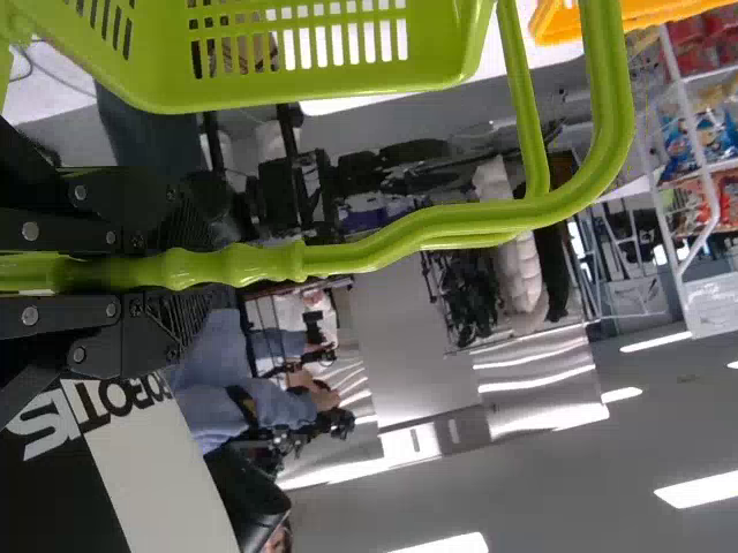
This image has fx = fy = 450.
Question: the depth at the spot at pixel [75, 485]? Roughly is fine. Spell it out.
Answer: Twenty-three centimetres

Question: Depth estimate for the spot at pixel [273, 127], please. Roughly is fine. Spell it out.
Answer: Two hundred forty-two centimetres

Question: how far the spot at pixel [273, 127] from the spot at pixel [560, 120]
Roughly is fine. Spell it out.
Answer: Two hundred twenty-two centimetres

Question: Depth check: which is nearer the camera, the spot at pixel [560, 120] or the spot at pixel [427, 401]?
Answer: The spot at pixel [560, 120]

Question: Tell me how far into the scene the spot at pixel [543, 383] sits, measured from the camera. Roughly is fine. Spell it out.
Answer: Three hundred eighty-three centimetres

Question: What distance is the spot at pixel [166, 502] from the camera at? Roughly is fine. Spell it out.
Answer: Twenty-nine centimetres

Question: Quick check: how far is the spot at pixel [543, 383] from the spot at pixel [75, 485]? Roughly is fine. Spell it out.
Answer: Four hundred three centimetres

